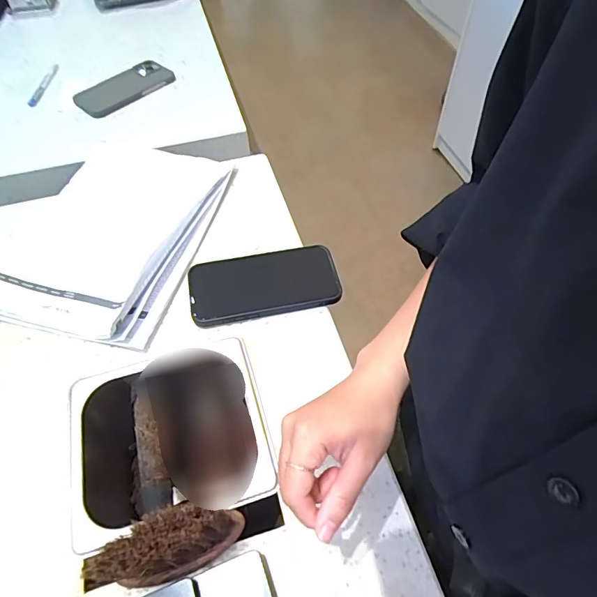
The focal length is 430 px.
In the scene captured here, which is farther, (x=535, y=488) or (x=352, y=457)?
(x=352, y=457)

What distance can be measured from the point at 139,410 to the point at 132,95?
0.53 m

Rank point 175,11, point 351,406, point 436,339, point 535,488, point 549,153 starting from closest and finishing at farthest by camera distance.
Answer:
point 535,488, point 549,153, point 436,339, point 351,406, point 175,11

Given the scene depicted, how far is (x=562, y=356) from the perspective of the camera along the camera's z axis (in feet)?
0.57

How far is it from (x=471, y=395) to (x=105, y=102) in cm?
71.0

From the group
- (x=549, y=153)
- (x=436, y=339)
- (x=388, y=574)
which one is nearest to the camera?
(x=549, y=153)

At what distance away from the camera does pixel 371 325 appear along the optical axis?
1.28m

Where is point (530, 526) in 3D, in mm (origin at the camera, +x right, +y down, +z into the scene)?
(95, 93, 177)

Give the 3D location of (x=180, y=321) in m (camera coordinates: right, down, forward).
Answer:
(-0.127, 0.025, 0.465)

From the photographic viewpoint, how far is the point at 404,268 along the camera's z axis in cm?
139.6

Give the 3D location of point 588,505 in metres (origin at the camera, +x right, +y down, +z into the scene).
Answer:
(0.105, 0.075, 0.157)

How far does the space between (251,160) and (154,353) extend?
0.31m

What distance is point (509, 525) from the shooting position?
0.18m

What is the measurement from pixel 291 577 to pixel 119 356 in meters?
0.26

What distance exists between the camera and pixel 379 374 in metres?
0.30

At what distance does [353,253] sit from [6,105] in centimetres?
99.2

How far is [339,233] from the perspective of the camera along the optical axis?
4.771 ft

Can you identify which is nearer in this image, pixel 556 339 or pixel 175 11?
pixel 556 339

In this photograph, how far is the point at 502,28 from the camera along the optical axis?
4.577 feet

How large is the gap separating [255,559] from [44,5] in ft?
3.60

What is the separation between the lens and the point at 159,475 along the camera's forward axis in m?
0.38

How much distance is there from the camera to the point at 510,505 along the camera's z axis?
0.601 feet

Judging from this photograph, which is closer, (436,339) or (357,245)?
(436,339)
